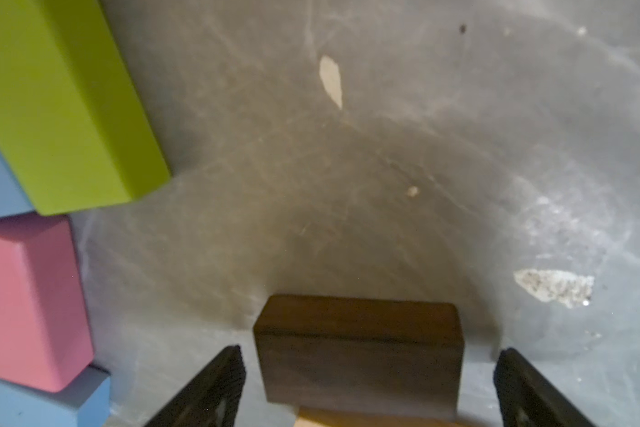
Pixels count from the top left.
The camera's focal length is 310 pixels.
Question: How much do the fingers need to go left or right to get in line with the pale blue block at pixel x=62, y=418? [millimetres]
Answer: 112 millimetres to the left

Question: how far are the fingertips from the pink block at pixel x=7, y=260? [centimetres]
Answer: 10.6 centimetres

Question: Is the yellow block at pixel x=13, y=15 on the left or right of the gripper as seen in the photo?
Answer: left

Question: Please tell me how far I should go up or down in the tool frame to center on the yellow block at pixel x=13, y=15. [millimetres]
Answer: 90 millimetres up

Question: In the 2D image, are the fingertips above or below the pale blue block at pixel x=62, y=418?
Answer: above

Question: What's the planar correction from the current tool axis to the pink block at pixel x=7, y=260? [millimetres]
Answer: 101 millimetres to the left / 33 millimetres up

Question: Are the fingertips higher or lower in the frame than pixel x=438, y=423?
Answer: higher

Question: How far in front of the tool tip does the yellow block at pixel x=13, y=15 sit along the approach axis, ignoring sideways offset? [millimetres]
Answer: 9 millimetres

